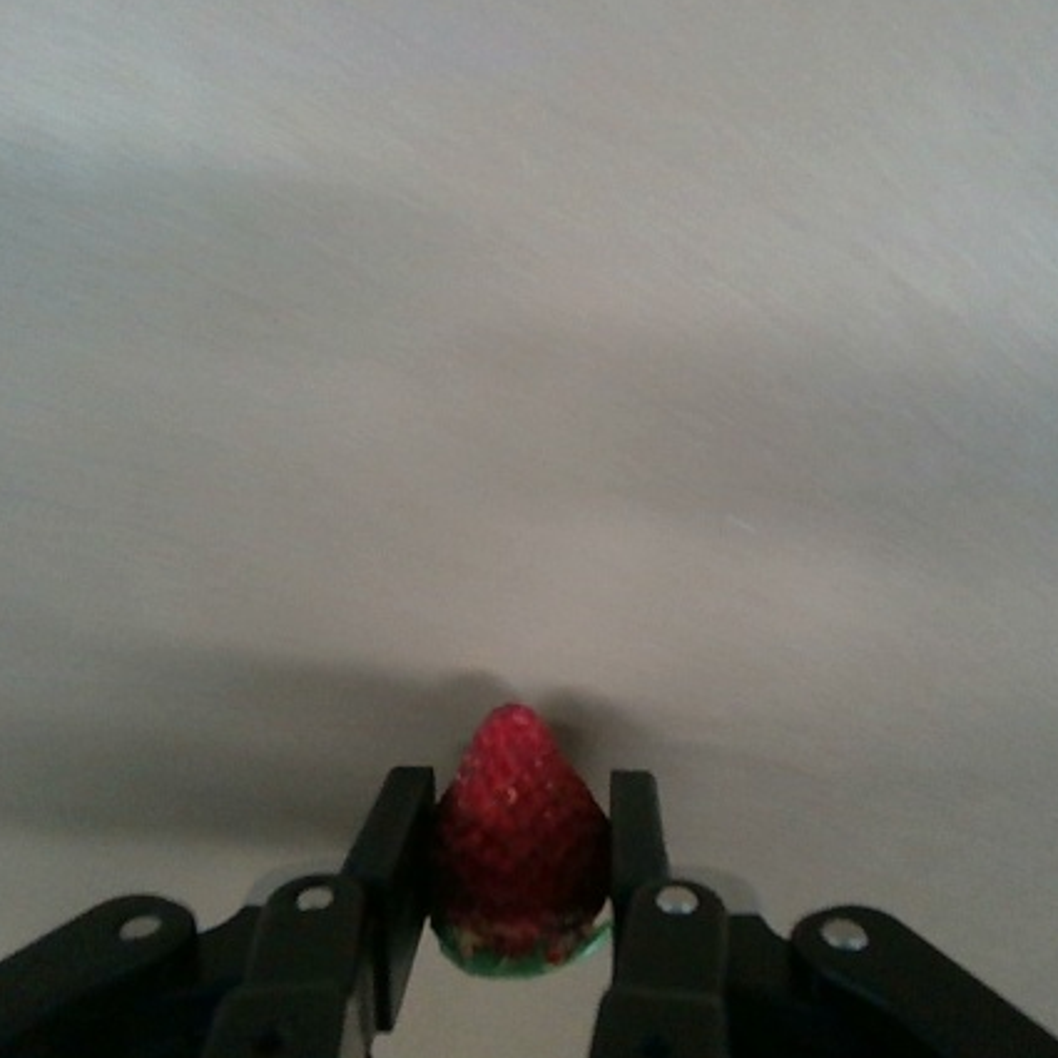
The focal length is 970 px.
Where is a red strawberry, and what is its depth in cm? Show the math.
Pixel: (514, 835)
Edges: (521, 705), (521, 974)
Apparent span = 974 - 705 = 269 px
Physical span ≈ 4.0 cm
Distance from the camera = focal length · physical span / apparent span = 970 · 4.0 / 269 = 14.4 cm
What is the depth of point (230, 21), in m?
0.140
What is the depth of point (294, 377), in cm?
15.2
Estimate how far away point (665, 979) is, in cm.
9.8
